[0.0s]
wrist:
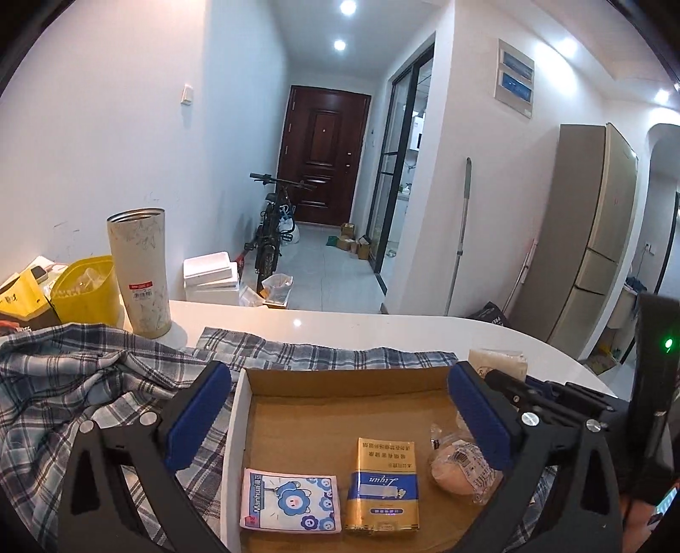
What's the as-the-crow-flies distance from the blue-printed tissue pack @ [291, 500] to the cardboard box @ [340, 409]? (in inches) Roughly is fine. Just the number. 5
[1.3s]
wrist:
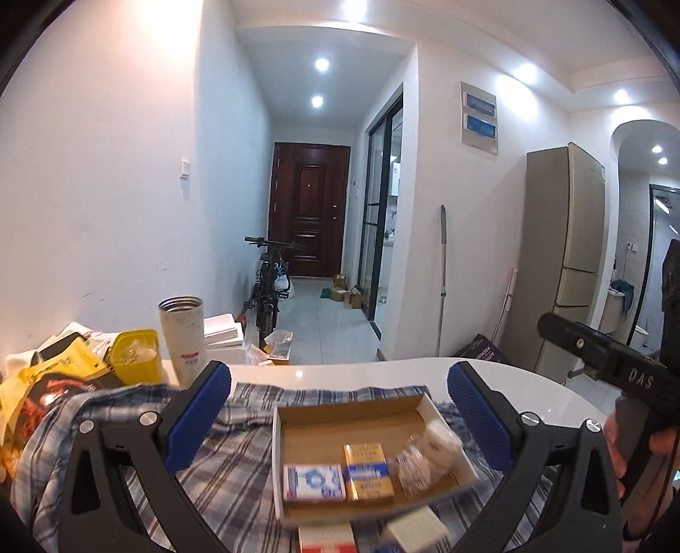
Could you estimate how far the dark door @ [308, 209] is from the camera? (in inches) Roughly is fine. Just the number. 155
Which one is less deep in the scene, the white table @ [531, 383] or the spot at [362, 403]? spot at [362, 403]
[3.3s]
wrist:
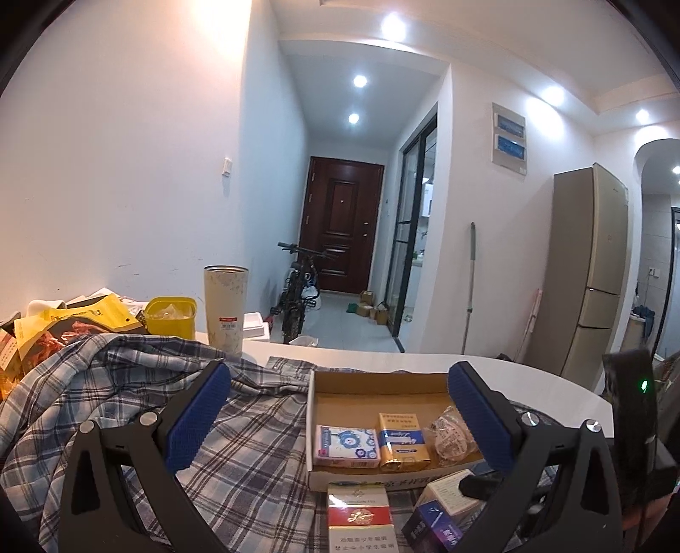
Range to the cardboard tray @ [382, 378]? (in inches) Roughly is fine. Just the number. 15
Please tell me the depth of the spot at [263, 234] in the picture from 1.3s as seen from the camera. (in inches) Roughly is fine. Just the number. 144
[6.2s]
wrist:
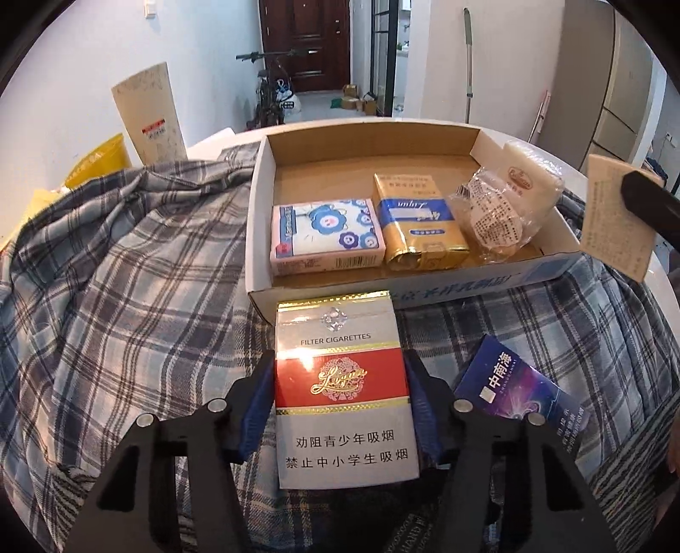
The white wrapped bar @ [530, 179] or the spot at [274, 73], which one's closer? white wrapped bar @ [530, 179]
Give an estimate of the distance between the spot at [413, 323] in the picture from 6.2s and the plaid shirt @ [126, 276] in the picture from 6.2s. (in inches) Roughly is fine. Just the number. 9
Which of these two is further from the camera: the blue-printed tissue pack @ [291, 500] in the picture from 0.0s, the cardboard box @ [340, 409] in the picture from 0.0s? cardboard box
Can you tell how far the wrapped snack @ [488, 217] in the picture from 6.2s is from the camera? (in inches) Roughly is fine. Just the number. 6
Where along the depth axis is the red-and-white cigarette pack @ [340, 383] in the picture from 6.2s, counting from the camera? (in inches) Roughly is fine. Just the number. 4
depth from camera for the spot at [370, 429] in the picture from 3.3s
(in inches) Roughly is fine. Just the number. 11
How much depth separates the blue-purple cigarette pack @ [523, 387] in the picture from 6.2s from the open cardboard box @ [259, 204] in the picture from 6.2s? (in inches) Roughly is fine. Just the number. 2
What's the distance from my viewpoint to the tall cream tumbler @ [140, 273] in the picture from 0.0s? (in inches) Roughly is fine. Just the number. 10
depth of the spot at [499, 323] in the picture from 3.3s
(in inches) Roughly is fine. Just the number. 62
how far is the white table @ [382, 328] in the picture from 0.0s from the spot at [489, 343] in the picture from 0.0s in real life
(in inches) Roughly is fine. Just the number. 8
